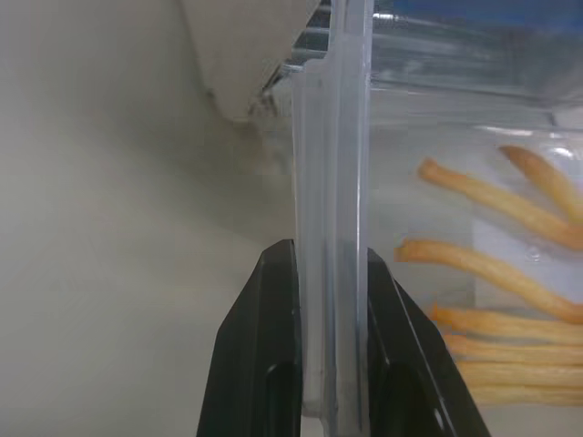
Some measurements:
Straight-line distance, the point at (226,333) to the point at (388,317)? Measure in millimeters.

30 millimetres.

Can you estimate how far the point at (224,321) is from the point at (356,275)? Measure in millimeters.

27 millimetres.

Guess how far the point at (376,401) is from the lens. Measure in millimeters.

61 millimetres.

